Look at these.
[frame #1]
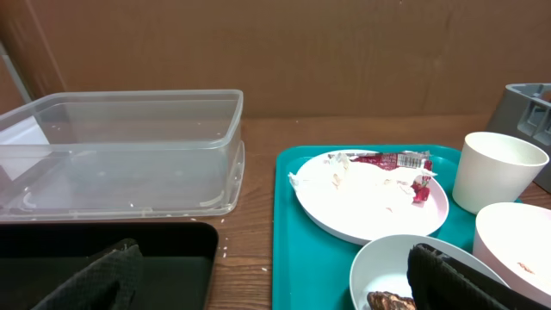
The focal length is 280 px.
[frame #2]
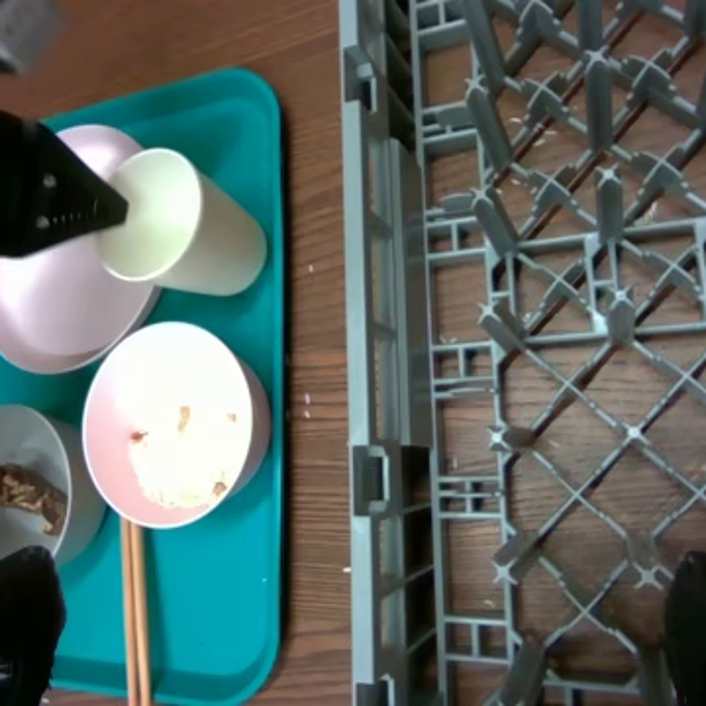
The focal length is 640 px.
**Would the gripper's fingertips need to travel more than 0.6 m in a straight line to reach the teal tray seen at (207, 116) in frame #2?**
No

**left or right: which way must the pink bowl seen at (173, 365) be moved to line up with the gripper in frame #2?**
Right

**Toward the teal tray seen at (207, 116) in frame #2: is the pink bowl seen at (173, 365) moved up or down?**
Up

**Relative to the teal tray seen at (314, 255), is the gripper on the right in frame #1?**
No

